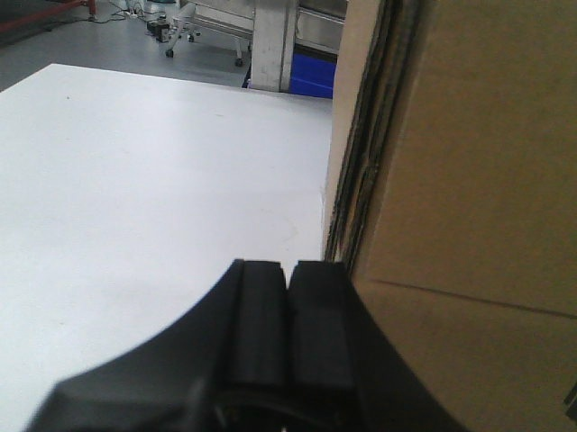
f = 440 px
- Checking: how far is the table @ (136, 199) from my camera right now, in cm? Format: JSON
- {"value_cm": 43.2}
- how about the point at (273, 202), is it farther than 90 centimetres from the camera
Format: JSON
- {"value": false}
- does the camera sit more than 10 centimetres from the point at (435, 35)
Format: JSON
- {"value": true}
